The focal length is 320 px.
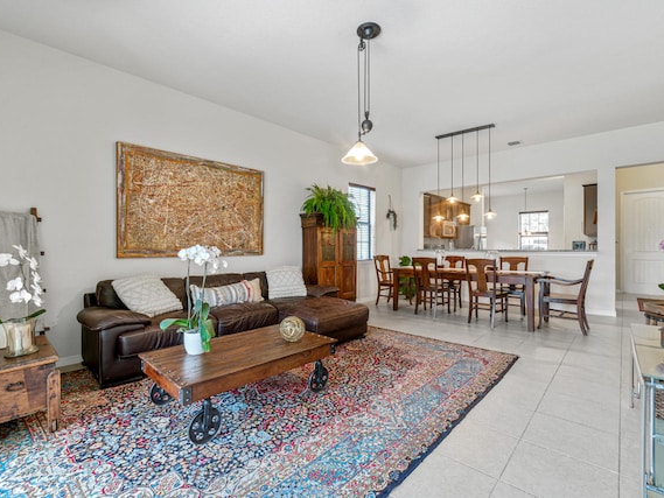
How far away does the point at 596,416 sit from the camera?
2.14 meters

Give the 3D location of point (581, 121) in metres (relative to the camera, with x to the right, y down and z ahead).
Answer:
(3.66, -1.86, 4.69)

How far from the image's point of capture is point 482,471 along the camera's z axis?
1.65 metres

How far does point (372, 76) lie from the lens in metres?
3.49

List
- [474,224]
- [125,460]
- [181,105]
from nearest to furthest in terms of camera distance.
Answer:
[125,460], [181,105], [474,224]

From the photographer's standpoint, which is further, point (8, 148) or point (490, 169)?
point (490, 169)

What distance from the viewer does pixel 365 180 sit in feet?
21.8

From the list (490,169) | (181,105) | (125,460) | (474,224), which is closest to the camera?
(125,460)

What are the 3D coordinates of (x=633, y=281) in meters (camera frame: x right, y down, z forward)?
(6.60, 0.72, 6.99)

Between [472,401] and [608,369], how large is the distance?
164cm

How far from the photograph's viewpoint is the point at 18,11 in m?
2.61

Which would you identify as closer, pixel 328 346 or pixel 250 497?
pixel 250 497

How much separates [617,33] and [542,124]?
2.18m

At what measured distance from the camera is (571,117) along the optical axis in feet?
14.9

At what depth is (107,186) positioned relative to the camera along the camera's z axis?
11.2ft

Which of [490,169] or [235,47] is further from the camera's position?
[490,169]

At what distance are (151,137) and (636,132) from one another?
6801 mm

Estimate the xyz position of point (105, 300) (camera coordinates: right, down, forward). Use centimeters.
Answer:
(-216, 49, 315)

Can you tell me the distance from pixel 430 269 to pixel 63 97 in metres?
5.13

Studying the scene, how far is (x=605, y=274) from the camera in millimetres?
5162

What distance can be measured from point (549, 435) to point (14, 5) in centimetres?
485

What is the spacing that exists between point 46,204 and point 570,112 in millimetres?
6218

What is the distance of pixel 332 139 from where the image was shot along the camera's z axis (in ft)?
18.4
